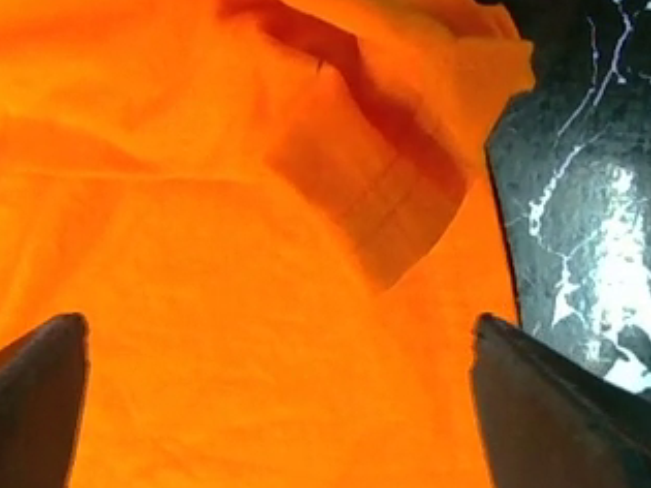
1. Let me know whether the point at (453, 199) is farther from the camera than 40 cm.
No
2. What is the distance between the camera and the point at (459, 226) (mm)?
About 220 mm
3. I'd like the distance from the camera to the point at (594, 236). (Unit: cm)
About 21 cm
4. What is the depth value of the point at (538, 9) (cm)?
About 19 cm
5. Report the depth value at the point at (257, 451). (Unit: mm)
About 286 mm
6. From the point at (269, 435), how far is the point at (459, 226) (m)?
About 0.11 m
